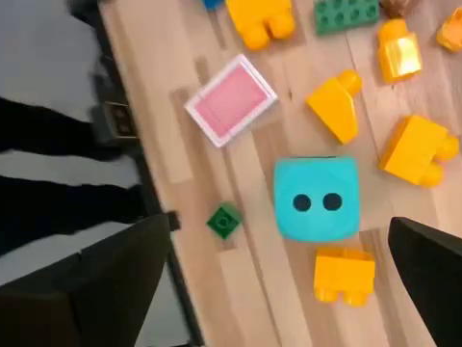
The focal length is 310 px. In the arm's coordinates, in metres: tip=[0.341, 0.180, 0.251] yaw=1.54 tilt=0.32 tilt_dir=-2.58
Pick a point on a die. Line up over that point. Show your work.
Die: at (316, 197)
Spot straight below the gripper: (300, 176)
Error right in the picture ~ 0.015 m
Error up in the picture ~ -0.019 m
Picture right, in the arm's axes = (cos(yaw), sin(yaw)) = (cos(1.54), sin(1.54)) = (0.031, 1.000)
Picture up, in the arm's axes = (-sin(yaw), cos(yaw)) = (-1.000, 0.031)
Move = error right * picture right + error up * picture up = 0.015 * (0.031, 1.000) + (-0.019) * (-1.000, 0.031) = (0.019, 0.014) m
Target = tip + move = (0.341, 0.180) + (0.019, 0.014) = (0.360, 0.194) m
Length of the move = sqrt(0.019**2 + 0.014**2) = 0.024 m
Lined up before moving (within 0.02 m)? 0.024 >= 0.02, so no
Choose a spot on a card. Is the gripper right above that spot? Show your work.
Card: at (230, 99)
Spot straight below the gripper: (300, 176)
Error right in the picture ~ -0.084 m
Error up in the picture ~ 0.082 m
Picture right, in the arm's axes = (cos(yaw), sin(yaw)) = (cos(1.54), sin(1.54)) = (0.031, 1.000)
Picture up, in the arm's axes = (-sin(yaw), cos(yaw)) = (-1.000, 0.031)
Move = error right * picture right + error up * picture up = -0.084 * (0.031, 1.000) + 0.082 * (-1.000, 0.031) = (-0.085, -0.081) m
Target = tip + move = (0.341, 0.180) + (-0.085, -0.081) = (0.256, 0.099) m
Length of the move = sqrt((-0.085)**2 + (-0.081)**2) = 0.117 m
Lined up (within 0.02 m)? 0.117 >= 0.02, so no
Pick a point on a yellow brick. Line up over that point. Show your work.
Yellow brick: at (345, 275)
Spot straight below the gripper: (300, 176)
Error right in the picture ~ 0.049 m
Error up in the picture ~ -0.113 m
Picture right, in the arm's axes = (cos(yaw), sin(yaw)) = (cos(1.54), sin(1.54)) = (0.031, 1.000)
Picture up, in the arm's axes = (-sin(yaw), cos(yaw)) = (-1.000, 0.031)
Move = error right * picture right + error up * picture up = 0.049 * (0.031, 1.000) + (-0.113) * (-1.000, 0.031) = (0.115, 0.045) m
Target = tip + move = (0.341, 0.180) + (0.115, 0.045) = (0.456, 0.225) m
Length of the move = sqrt(0.115**2 + 0.045**2) = 0.123 m
Lined up before moving (within 0.02 m)? 0.123 >= 0.02, so no
